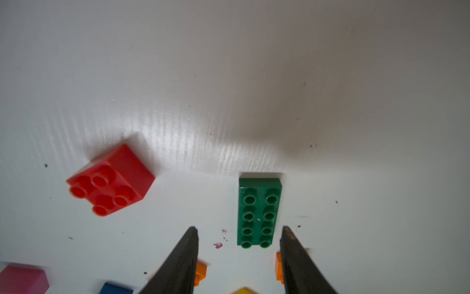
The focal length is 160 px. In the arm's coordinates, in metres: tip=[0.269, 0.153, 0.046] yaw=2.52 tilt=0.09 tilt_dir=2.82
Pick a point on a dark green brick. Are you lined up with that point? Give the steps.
Dark green brick: pixel (259, 211)
Going straight down, the gripper lands at: (233, 187)
Offset right in the picture ≈ 0.019 m
Offset up in the picture ≈ -0.012 m
Picture right, in the arm's axes = (cos(yaw), sin(yaw)) = (cos(2.52), sin(2.52)) = (-0.813, 0.582)
Picture up, in the arm's axes = (-sin(yaw), cos(yaw)) = (-0.582, -0.813)
Move = offset right × picture right + offset up × picture up = 0.019 × (-0.813, 0.582) + (-0.012) × (-0.582, -0.813) = (-0.008, 0.021) m
Target = tip + move = (0.269, 0.153) + (-0.008, 0.021) = (0.261, 0.174) m
Distance to move = √((-0.008)² + 0.021²) = 0.022 m
Lined up (within 0.02 m)? 0.022 ≥ 0.02, so no
